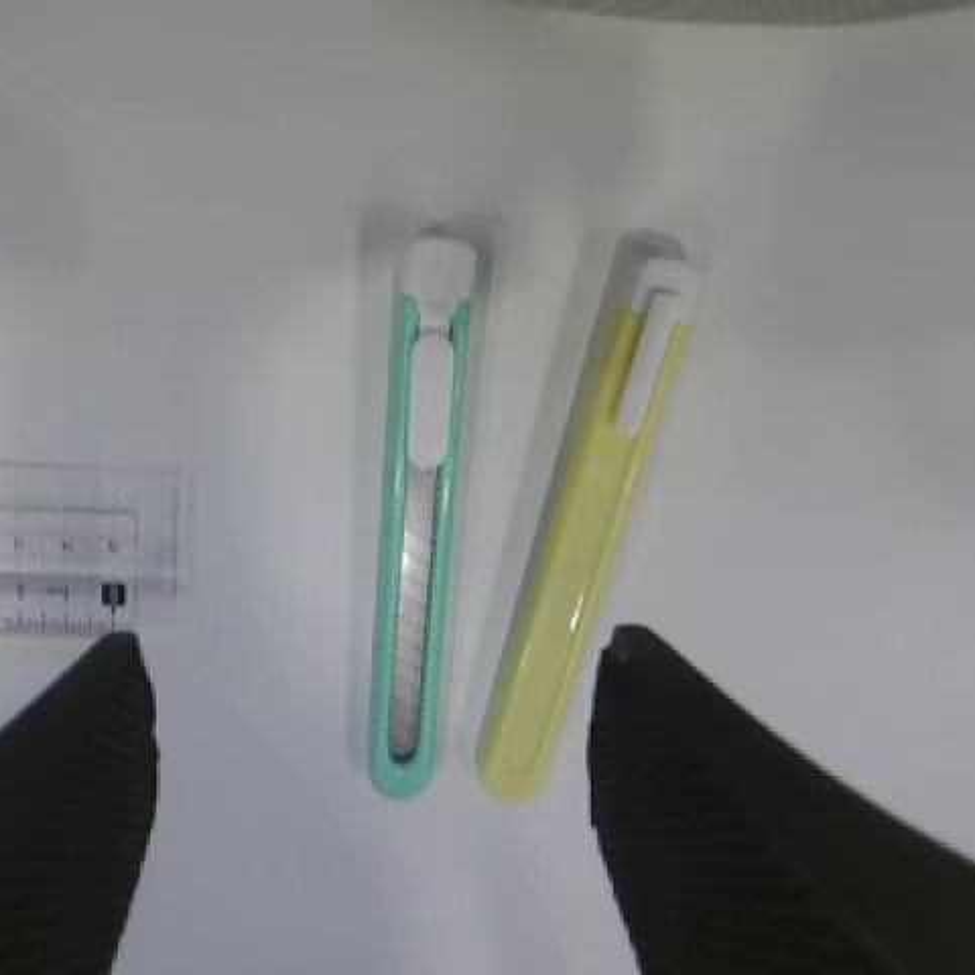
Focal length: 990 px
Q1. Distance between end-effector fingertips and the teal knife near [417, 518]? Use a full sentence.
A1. The separation between the fingertips and the teal knife near [417, 518] measures 105 millimetres.

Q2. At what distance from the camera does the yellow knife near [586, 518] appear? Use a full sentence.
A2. From where the picture was taken, the yellow knife near [586, 518] is about 220 millimetres away.

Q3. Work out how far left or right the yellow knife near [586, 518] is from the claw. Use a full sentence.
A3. Lining my fingers up with the yellow knife near [586, 518] takes a sideways move of 50 millimetres to the right.

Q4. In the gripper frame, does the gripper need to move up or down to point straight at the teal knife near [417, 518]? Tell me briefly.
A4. Move the gripper down.

